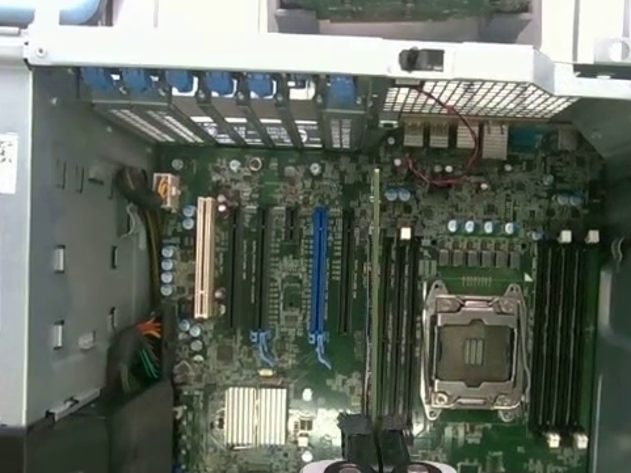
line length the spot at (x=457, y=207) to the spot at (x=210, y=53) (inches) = 8.4
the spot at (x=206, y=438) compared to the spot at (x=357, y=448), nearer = spot at (x=357, y=448)
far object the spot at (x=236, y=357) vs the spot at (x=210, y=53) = spot at (x=236, y=357)
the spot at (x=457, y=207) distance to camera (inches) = 14.7
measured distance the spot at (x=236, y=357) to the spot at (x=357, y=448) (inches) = 10.4
